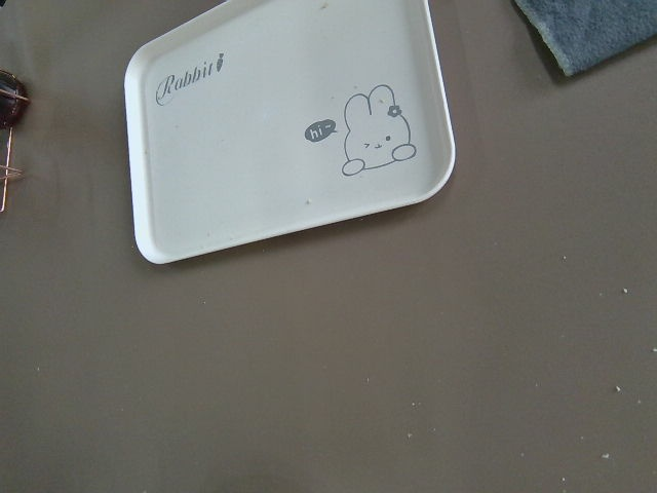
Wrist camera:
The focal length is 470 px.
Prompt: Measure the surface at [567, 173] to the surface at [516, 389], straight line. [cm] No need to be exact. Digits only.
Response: 14

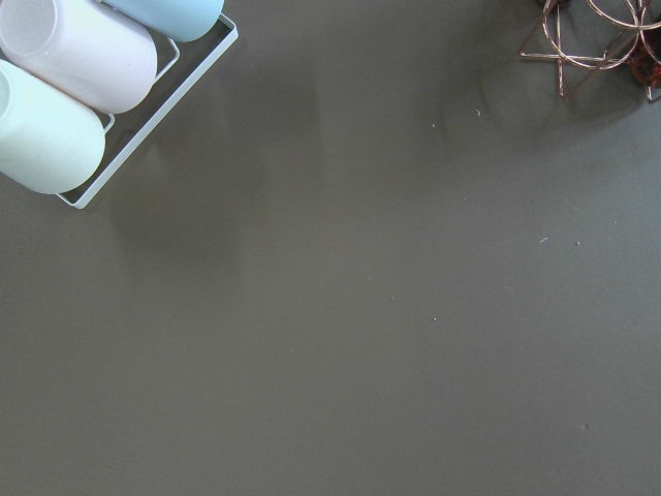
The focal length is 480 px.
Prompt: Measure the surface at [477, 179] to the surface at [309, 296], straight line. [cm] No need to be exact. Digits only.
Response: 19

